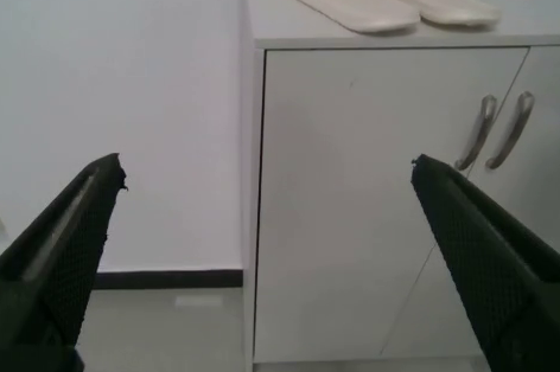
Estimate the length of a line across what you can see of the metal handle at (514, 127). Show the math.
Real size ≈ 9.9 cm
Endpoints: (494, 168), (531, 94)
Apparent size = √((531 - 494)² + (168 - 94)²) = 83 px
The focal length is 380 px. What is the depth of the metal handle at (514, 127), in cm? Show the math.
Depth = focal length × real size / apparent size = 380 × 9.9 / 83 = 45.3 cm
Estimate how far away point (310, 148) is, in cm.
45.7
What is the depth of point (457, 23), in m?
0.382
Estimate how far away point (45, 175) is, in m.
0.834
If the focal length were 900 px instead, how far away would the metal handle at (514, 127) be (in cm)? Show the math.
Depth = focal length × real size / apparent size = 900 × 9.9 / 83 = 107.3 cm
